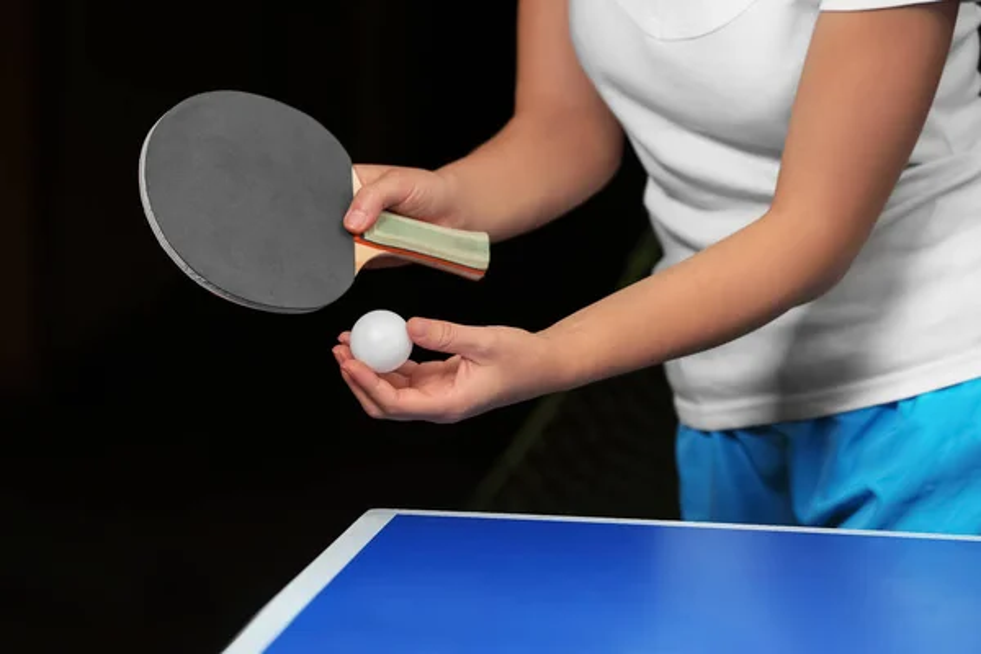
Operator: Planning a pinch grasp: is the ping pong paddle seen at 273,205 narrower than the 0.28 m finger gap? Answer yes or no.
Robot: Yes.
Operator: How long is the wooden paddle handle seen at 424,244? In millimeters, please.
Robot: Maybe 93 mm.
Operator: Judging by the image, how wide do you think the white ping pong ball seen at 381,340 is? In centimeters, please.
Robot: 4.0 cm or so.
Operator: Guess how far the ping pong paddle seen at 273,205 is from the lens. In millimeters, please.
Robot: About 1589 mm from the camera.
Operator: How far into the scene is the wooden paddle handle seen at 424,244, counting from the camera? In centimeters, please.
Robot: Close to 161.0 cm.
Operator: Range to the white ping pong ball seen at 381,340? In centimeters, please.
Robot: Estimated at 150.8 cm.
